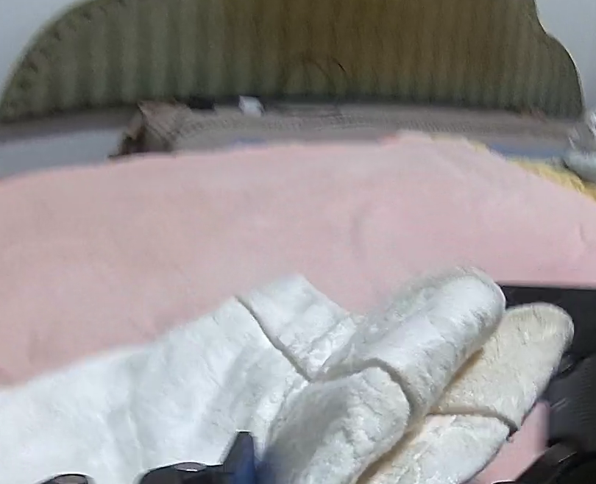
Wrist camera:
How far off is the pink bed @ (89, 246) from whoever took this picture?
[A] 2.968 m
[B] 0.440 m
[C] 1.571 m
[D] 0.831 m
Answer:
B
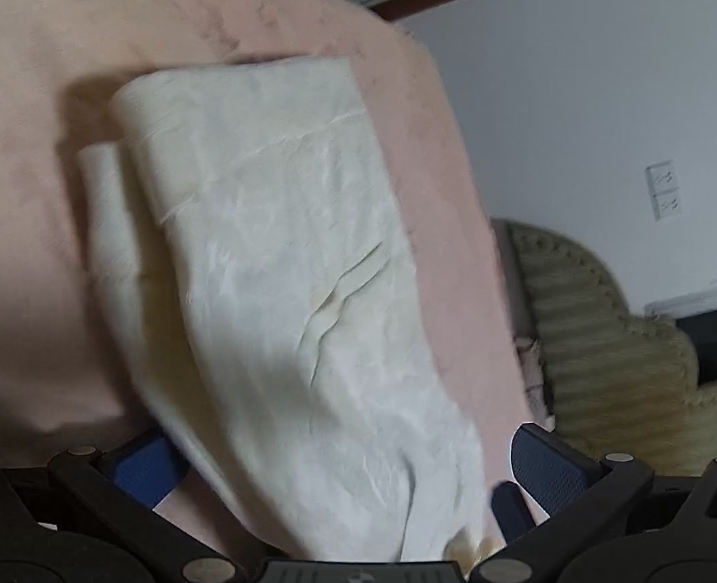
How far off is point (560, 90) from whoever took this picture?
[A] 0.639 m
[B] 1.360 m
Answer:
B
